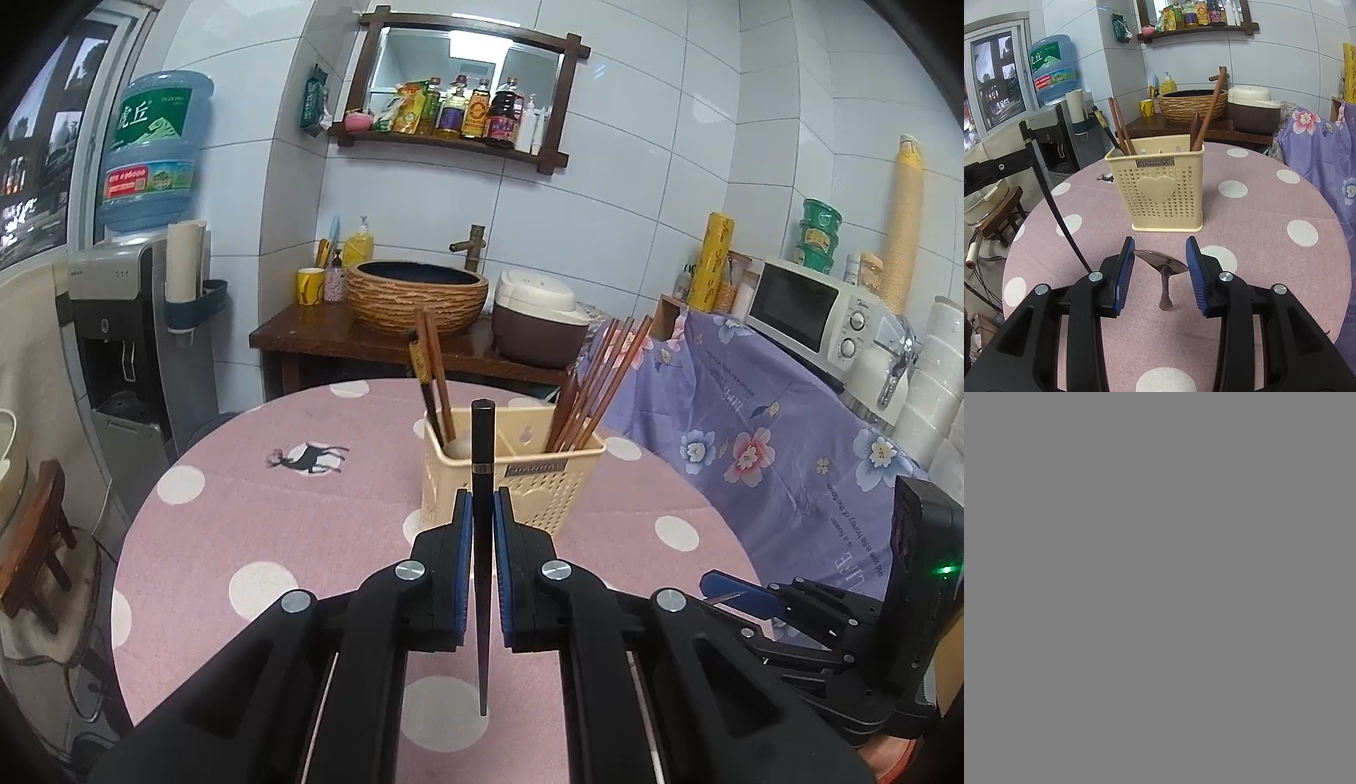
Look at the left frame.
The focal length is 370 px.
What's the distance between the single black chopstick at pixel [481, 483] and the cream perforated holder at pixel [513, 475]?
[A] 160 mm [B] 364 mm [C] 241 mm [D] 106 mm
[A]
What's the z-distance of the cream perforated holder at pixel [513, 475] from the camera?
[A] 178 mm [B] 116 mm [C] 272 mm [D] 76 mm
[C]
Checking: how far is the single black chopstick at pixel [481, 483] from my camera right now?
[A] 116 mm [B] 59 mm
[A]
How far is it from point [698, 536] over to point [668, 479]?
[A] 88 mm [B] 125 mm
[B]
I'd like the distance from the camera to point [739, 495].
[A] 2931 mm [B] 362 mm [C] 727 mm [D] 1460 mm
[C]
